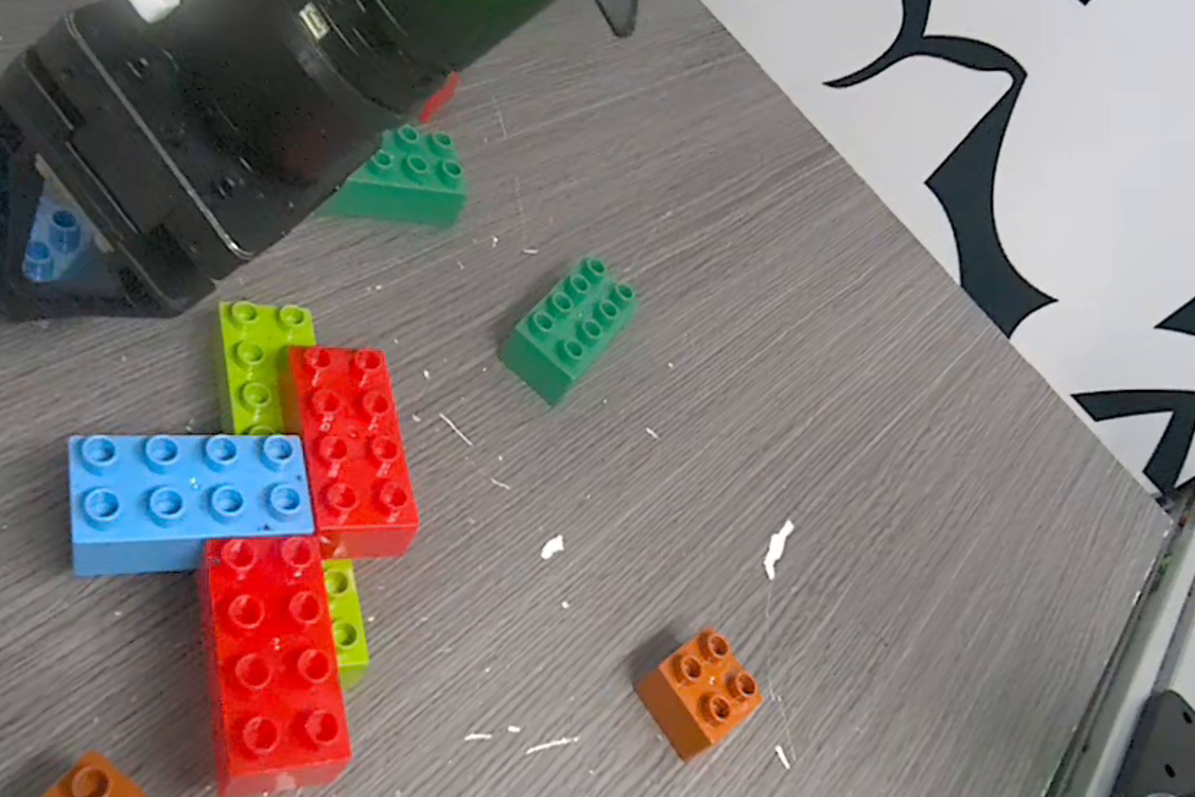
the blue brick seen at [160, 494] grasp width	0.04 meters
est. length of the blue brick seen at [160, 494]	0.06 meters
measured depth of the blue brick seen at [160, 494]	0.27 meters
